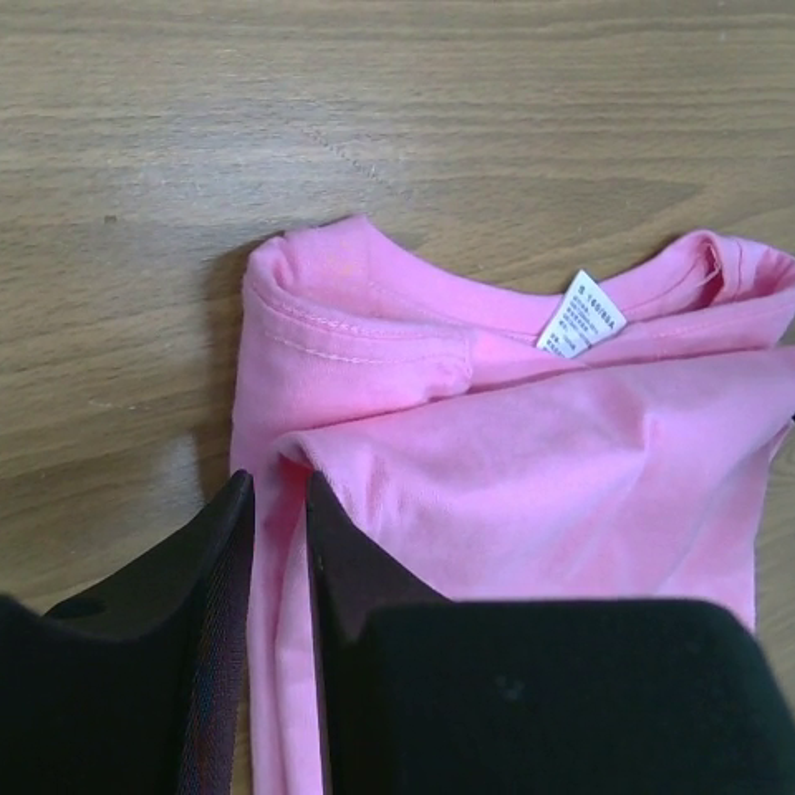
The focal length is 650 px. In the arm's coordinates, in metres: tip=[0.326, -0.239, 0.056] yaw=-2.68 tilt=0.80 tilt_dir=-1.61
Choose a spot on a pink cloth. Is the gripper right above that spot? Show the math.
Pink cloth: pixel (522, 472)
Spot straight below the gripper: (227, 453)
Error right in the picture ≈ 0.072 m
Error up in the picture ≈ -0.006 m
Picture right, in the arm's axes = (cos(yaw), sin(yaw)) = (cos(-2.68), sin(-2.68)) = (-0.895, -0.445)
Picture up, in the arm's axes = (-sin(yaw), cos(yaw)) = (0.445, -0.895)
Move = error right × picture right + error up × picture up = 0.072 × (-0.895, -0.445) + (-0.006) × (0.445, -0.895) = (-0.067, -0.027) m
Target = tip + move = (0.326, -0.239) + (-0.067, -0.027) = (0.259, -0.266) m
Distance to move = √((-0.067)² + (-0.027)²) = 0.072 m
Lined up (within 0.02 m)? 0.072 ≥ 0.02, so no
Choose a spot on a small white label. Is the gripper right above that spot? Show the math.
Small white label: pixel (588, 318)
Spot straight below the gripper: (227, 453)
Error right in the picture ≈ 0.137 m
Error up in the picture ≈ 0.032 m
Picture right, in the arm's axes = (cos(yaw), sin(yaw)) = (cos(-2.68), sin(-2.68)) = (-0.895, -0.445)
Picture up, in the arm's axes = (-sin(yaw), cos(yaw)) = (0.445, -0.895)
Move = error right × picture right + error up × picture up = 0.137 × (-0.895, -0.445) + 0.032 × (0.445, -0.895) = (-0.108, -0.090) m
Target = tip + move = (0.326, -0.239) + (-0.108, -0.090) = (0.218, -0.329) m
Distance to move = √((-0.108)² + (-0.090)²) = 0.141 m
Lined up (within 0.02 m)? 0.141 ≥ 0.02, so no
